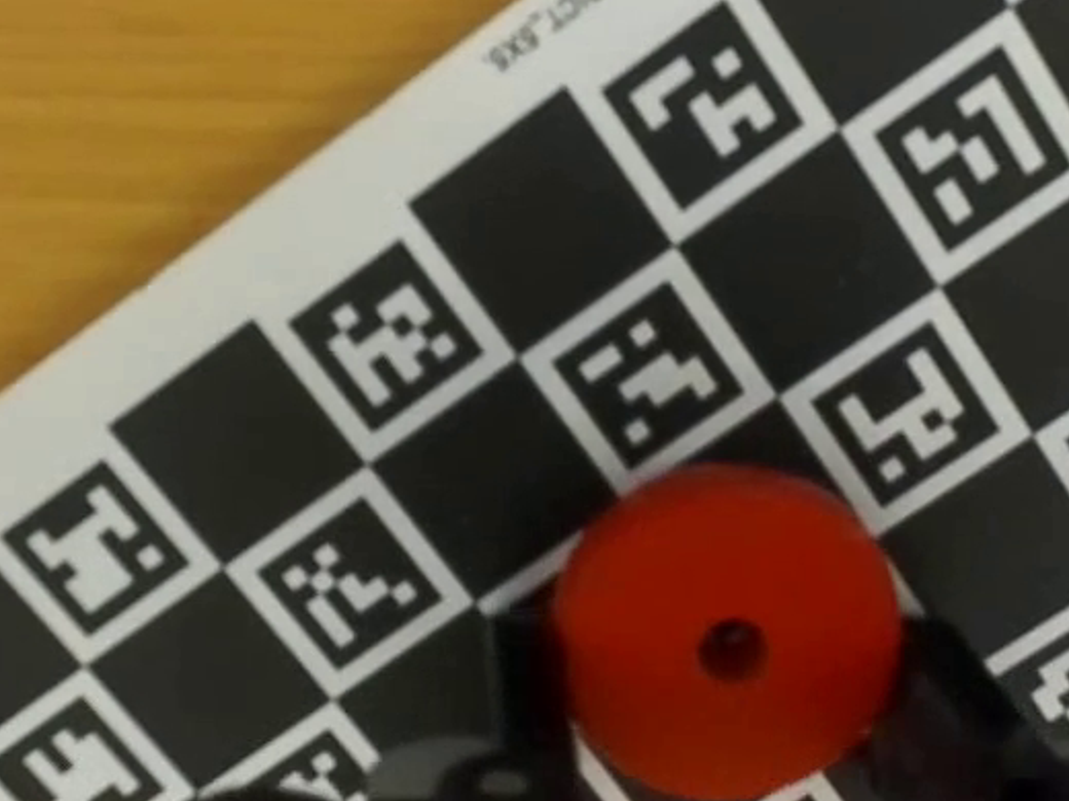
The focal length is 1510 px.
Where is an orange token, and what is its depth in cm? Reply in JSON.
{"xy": [722, 594], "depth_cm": 15.3}
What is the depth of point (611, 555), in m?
0.152
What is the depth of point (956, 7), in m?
0.150
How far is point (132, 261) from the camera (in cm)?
16.1
